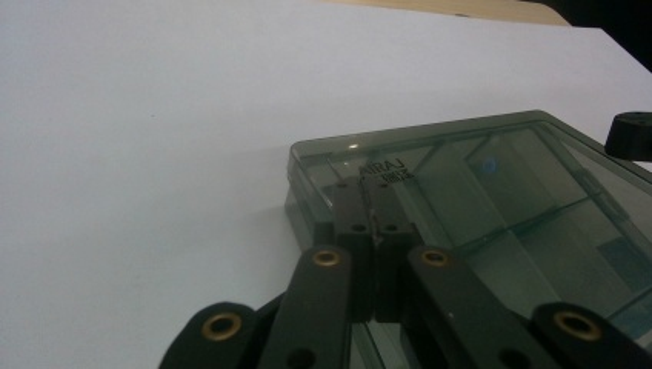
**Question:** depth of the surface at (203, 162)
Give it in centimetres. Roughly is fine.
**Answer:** 19 cm.

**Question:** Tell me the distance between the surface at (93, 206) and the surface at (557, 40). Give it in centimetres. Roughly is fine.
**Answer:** 55 cm.

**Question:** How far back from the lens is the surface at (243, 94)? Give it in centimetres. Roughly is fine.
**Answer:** 23 cm.

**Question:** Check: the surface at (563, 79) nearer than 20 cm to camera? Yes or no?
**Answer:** No.

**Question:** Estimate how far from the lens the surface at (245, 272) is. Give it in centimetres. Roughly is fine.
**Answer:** 17 cm.

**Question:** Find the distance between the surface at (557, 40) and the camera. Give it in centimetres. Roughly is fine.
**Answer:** 44 cm.

